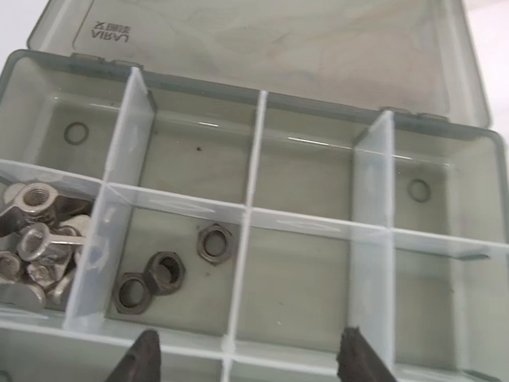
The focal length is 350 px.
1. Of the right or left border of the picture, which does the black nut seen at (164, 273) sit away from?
right
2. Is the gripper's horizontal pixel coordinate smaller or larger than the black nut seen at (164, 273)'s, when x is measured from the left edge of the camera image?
larger
